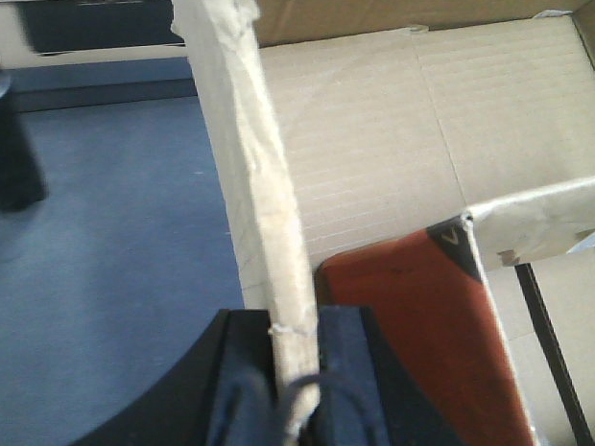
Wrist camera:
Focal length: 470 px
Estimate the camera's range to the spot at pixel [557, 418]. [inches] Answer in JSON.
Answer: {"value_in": 11.2}
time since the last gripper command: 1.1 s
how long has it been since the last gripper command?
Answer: it's been 1.1 s since the last gripper command.
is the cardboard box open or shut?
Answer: it's open
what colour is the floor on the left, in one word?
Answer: blue
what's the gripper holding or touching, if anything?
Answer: it looks to be at the edge of a cardboard box wall, with the edge running between its dark fingers.
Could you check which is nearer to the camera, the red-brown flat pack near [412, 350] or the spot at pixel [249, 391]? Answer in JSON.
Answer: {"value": "spot at pixel [249, 391]"}
